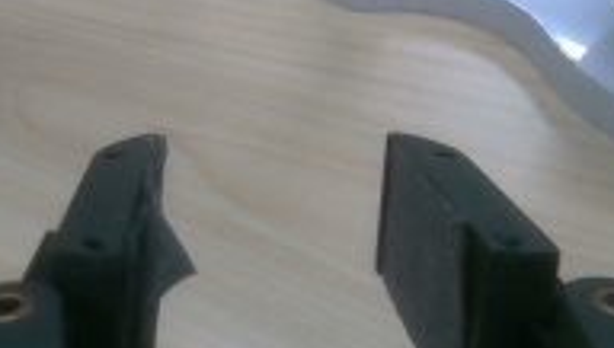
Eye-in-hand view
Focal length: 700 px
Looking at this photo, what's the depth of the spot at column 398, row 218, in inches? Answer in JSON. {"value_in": 3.9}
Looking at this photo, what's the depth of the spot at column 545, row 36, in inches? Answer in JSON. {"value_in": 9.7}
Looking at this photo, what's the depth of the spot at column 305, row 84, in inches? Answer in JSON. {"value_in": 10.2}
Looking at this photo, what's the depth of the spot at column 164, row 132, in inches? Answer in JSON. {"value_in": 9.7}
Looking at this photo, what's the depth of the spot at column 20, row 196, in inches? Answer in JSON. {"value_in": 9.0}
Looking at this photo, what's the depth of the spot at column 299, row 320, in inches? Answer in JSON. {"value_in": 7.5}
